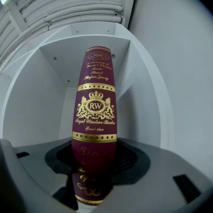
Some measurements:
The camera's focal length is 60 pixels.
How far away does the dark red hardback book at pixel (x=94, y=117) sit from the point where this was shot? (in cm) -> Estimated at 6.0 centimetres.
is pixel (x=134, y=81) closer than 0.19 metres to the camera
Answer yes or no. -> Yes.
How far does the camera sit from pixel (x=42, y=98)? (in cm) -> Close to 14.8 centimetres.
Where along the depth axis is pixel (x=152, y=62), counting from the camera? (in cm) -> Pixel (x=152, y=62) sits about 9.0 centimetres away.
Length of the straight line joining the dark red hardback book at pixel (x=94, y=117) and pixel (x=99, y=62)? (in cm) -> approx 7.4 centimetres
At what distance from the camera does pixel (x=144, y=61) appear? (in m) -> Close to 0.088 metres.
